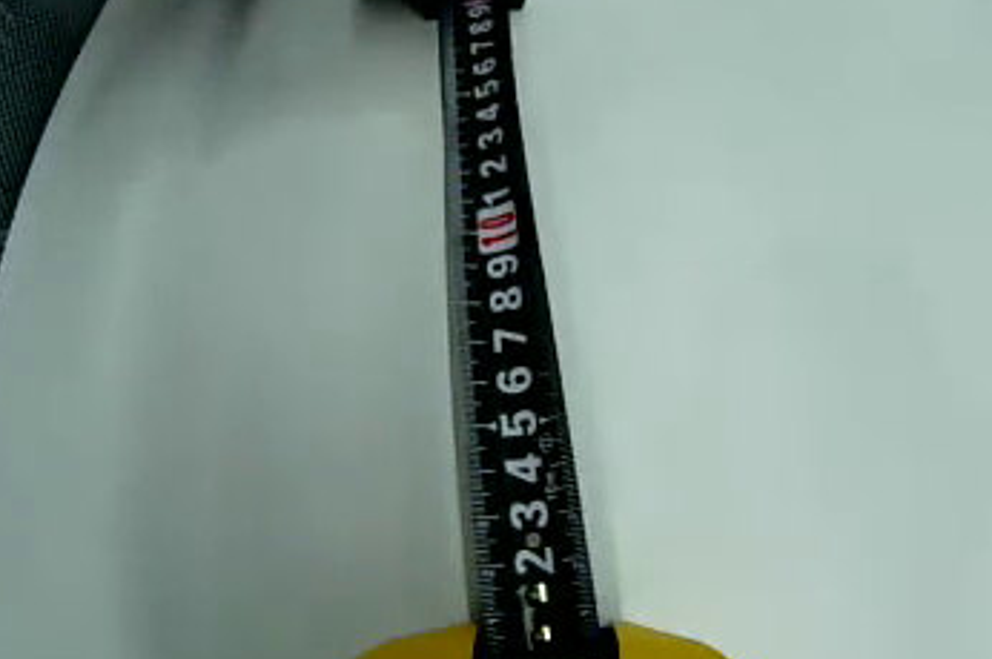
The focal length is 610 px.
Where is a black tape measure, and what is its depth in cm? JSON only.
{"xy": [523, 511], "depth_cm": 11.4}
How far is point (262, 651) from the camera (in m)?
0.12
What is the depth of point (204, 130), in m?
0.18
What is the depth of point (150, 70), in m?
0.19
